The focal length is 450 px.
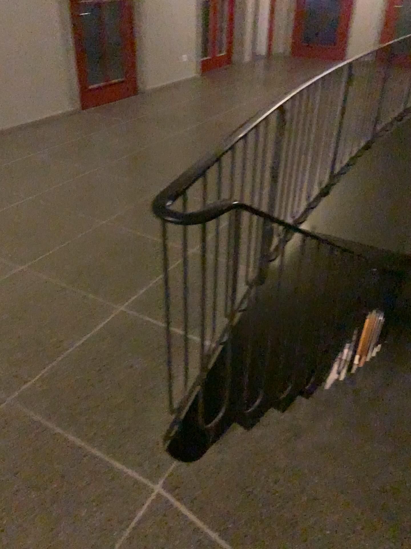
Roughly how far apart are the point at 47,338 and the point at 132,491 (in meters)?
0.85

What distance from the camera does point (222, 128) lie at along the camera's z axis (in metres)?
4.83

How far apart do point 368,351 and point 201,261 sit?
66.5 inches

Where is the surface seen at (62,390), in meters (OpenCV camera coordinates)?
(-0.56, 0.47, 1.78)

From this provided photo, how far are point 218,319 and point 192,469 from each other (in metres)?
0.85

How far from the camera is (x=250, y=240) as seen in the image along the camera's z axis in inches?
88.0

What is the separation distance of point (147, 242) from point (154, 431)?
1380 mm

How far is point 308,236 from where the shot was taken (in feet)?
5.56

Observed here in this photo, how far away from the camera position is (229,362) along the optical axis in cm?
185

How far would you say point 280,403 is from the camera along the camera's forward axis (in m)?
2.00

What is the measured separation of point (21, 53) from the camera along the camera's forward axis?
4488 millimetres

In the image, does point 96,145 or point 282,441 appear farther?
point 96,145

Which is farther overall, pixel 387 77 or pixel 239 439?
pixel 387 77

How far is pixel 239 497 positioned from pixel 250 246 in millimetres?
1144

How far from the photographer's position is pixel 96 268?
2529mm

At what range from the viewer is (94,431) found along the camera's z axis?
1620 millimetres

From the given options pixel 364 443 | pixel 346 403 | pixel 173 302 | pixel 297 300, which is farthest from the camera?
pixel 346 403

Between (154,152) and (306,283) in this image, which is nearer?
(306,283)

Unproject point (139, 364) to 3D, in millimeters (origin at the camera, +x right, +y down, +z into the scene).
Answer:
(-277, 405, 1925)

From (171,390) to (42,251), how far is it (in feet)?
4.36

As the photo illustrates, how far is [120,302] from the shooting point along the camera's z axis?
7.45ft

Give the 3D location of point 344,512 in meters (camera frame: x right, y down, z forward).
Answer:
(0.43, 0.75, 1.39)

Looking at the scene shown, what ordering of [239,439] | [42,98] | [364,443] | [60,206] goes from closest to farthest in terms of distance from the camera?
[239,439], [364,443], [60,206], [42,98]
